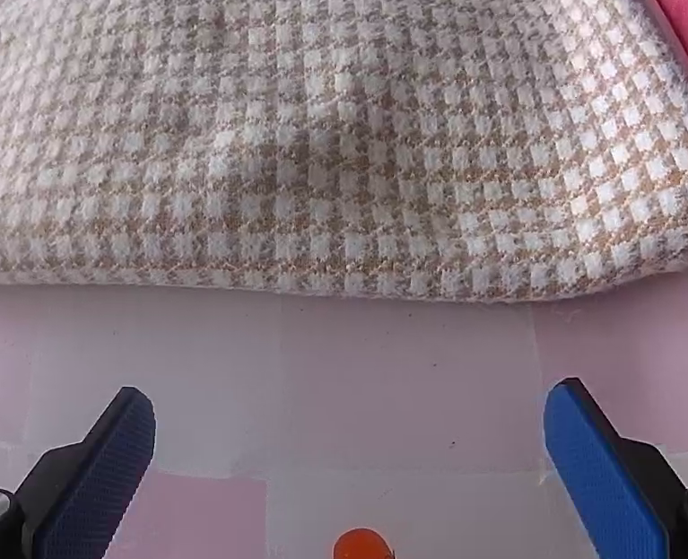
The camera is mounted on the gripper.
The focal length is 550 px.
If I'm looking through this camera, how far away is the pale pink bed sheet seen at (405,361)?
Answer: 20.2 centimetres
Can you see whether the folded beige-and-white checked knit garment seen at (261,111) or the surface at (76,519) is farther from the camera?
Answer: the folded beige-and-white checked knit garment seen at (261,111)
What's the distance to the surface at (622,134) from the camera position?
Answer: 19.7 centimetres
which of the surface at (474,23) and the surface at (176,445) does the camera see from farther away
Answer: the surface at (474,23)
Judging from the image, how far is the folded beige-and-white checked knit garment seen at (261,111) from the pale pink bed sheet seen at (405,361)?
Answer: 10.8 centimetres
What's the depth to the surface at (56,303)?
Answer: 21.0 centimetres
